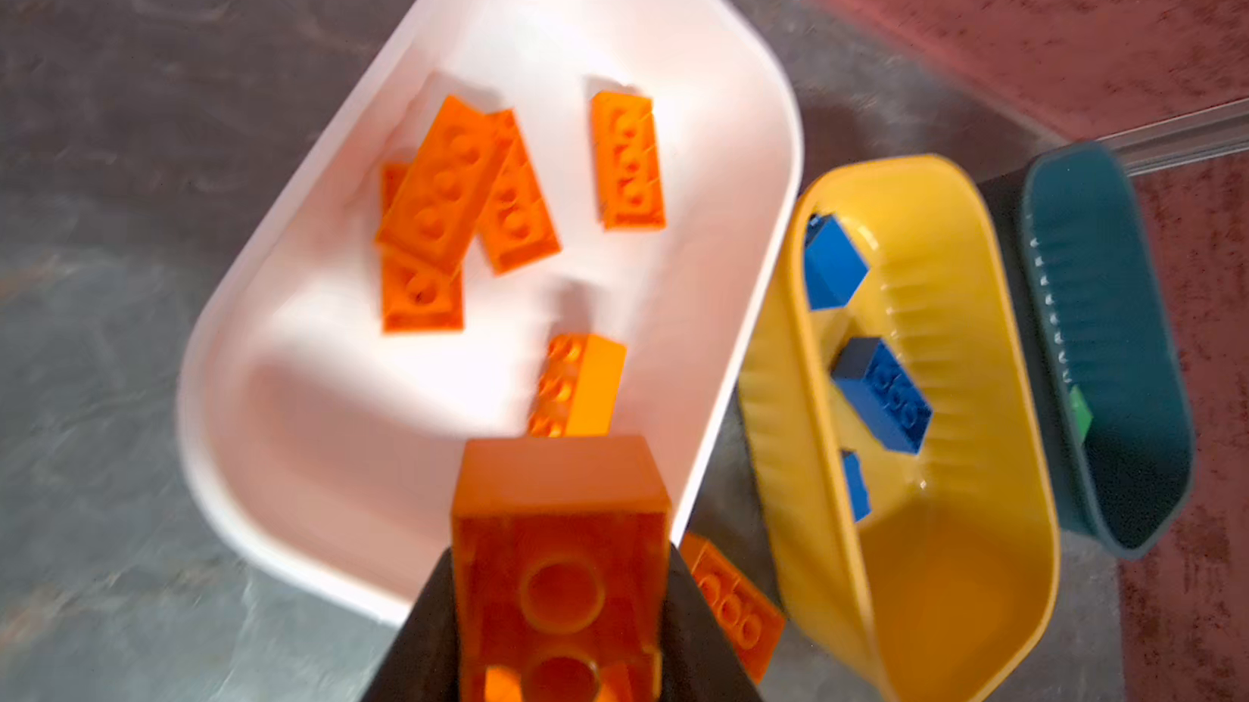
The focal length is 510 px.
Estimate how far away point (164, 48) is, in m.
0.19
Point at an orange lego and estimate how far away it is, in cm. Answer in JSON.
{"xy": [752, 620], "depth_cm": 24.5}
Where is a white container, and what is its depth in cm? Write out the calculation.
Location: (328, 415)
Opposite edges: (323, 594), (727, 4)
Apparent size = sqrt((727 - 323)^2 + (594 - 4)^2) = 715 px
Actual size: about 24.7 cm
Distance from the camera = focal length * actual size / apparent size = 510 * 24.7 / 715 = 17.6 cm
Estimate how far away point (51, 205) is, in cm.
17.2
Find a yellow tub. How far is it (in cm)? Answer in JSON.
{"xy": [923, 592], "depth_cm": 30.2}
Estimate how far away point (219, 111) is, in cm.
19.5
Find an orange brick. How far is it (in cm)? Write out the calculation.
Location: (560, 507)
Opposite edges: (456, 587), (664, 587)
Apparent size = 664 - 456 = 208 px
Actual size: about 3.0 cm
Distance from the camera = focal length * actual size / apparent size = 510 * 3.0 / 208 = 7.4 cm
